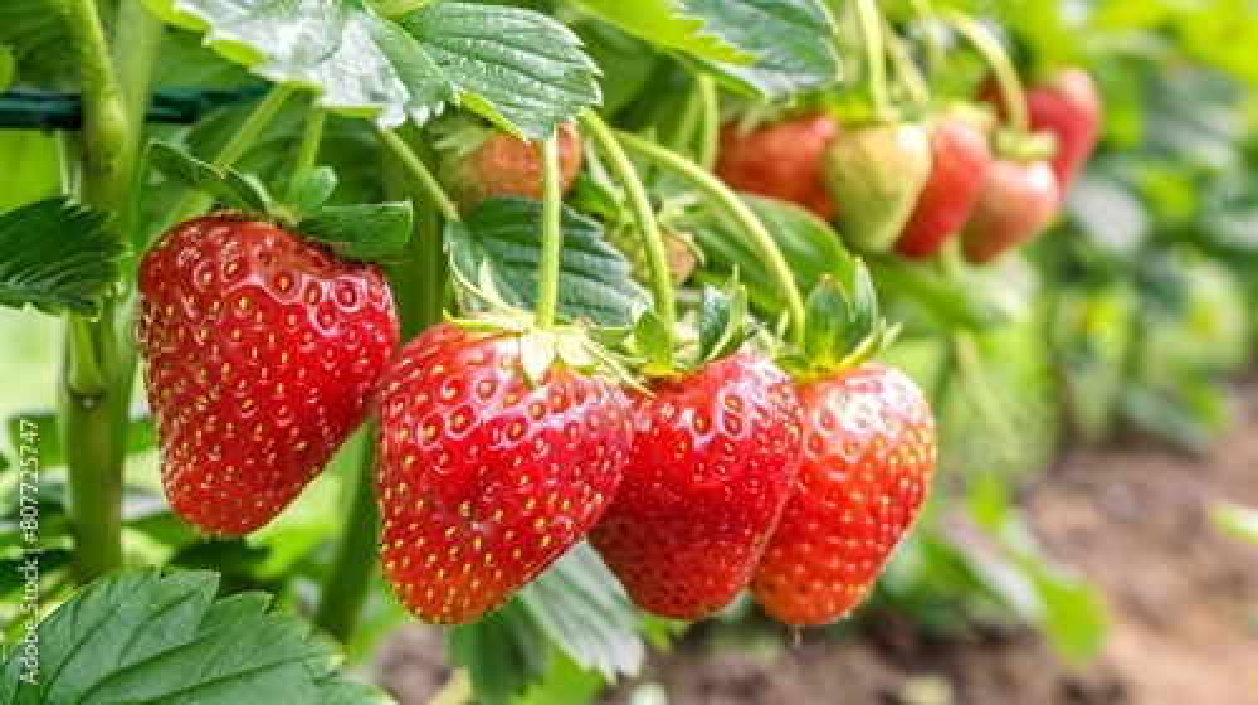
Question: Actual length of the cluster of strawberries at pixel (524, 436), please. Report lengths in meters.
Answer: 0.106

Question: How wide should I open the fingers to get around the ripe red strawberry at pixel (255, 363), in meters?
Answer: 0.033

Question: How wide do my fingers need to spread to hold the strawberry stem at pixel (640, 217), in meters?
Answer: 0.003

